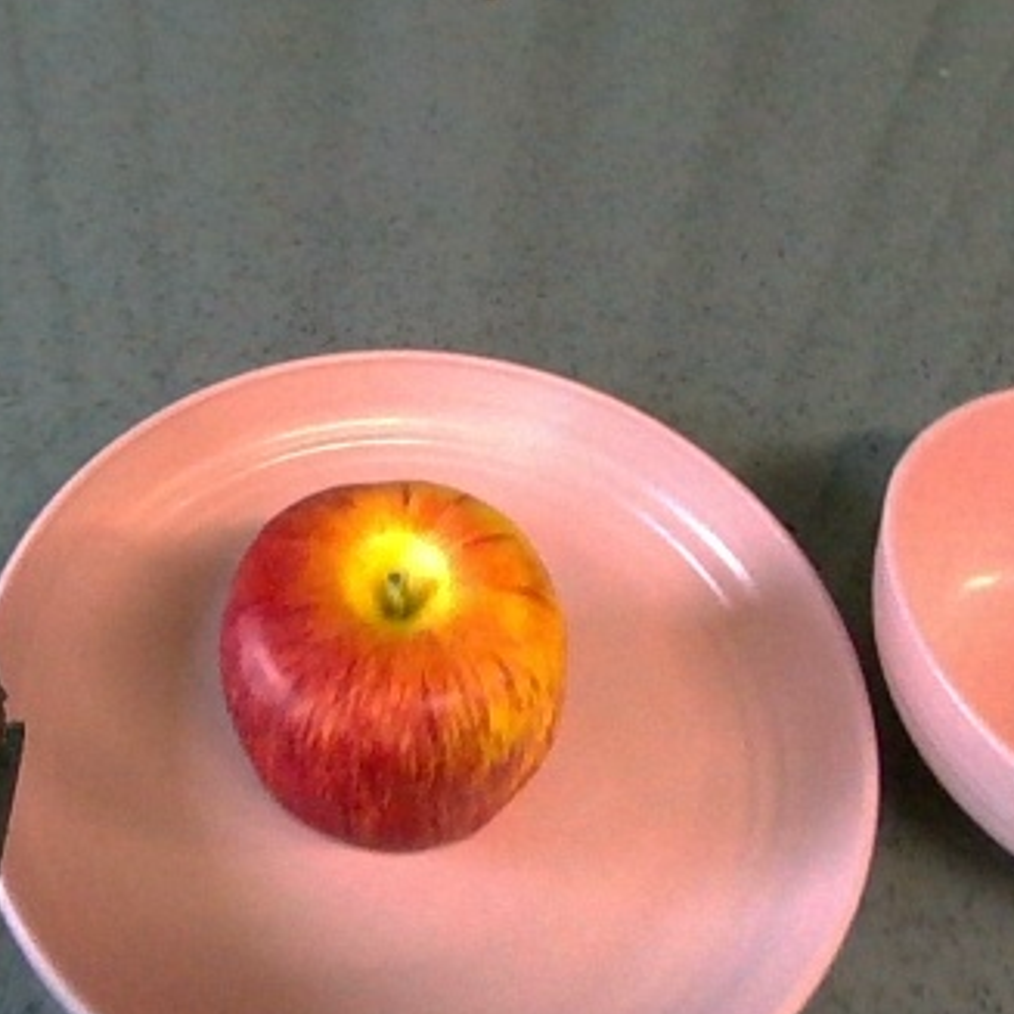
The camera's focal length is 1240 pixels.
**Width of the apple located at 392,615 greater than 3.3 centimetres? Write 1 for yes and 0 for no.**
1

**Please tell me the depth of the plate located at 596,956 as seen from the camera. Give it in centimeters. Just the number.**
24.9

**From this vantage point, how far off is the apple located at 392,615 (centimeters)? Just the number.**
23.0

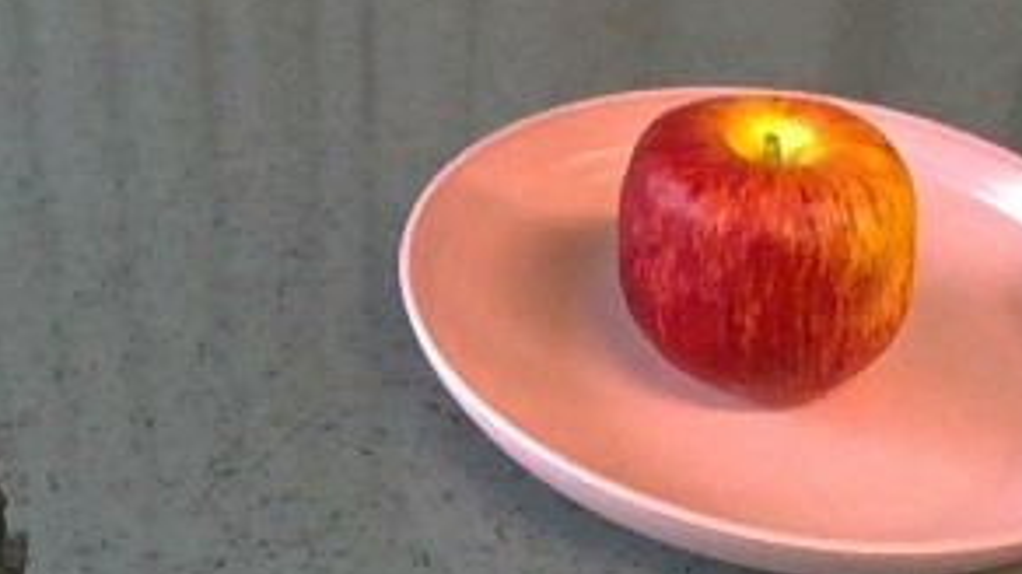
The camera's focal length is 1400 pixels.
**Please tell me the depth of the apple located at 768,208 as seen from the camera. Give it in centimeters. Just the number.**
30.2

